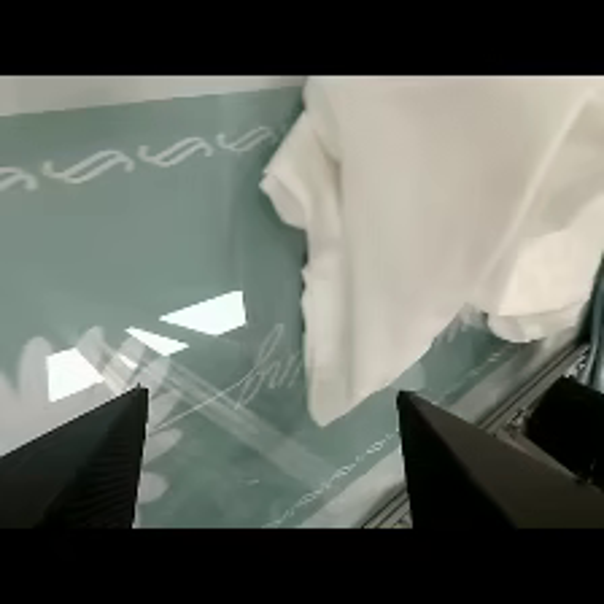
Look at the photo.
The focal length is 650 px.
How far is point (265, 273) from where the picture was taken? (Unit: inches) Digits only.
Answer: 11.8
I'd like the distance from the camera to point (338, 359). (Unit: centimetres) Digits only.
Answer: 35.3
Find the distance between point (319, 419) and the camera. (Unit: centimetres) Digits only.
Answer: 37.2
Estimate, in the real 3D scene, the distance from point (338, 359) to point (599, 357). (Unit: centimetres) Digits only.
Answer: 60.3
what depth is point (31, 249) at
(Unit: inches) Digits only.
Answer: 8.3
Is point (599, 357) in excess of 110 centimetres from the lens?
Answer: no
